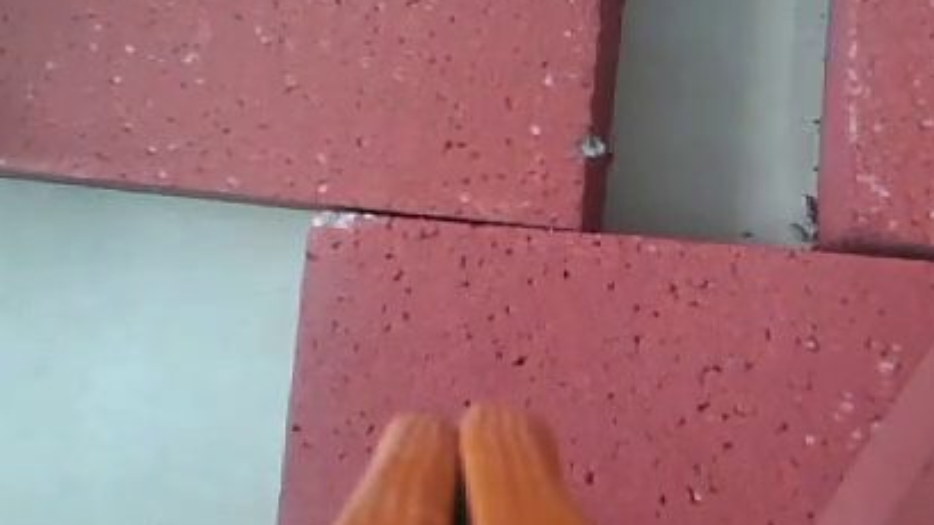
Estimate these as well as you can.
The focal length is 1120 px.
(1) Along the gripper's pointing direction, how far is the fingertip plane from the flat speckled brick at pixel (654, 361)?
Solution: For the fingertips to be even with the flat speckled brick at pixel (654, 361), the arm must advance 105 mm.
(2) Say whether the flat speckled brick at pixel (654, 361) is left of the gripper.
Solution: No.
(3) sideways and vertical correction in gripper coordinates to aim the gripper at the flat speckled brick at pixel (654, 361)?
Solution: The in-plane displacement from the gripper axis to the flat speckled brick at pixel (654, 361) amounts to 40 mm right and 42 mm down.
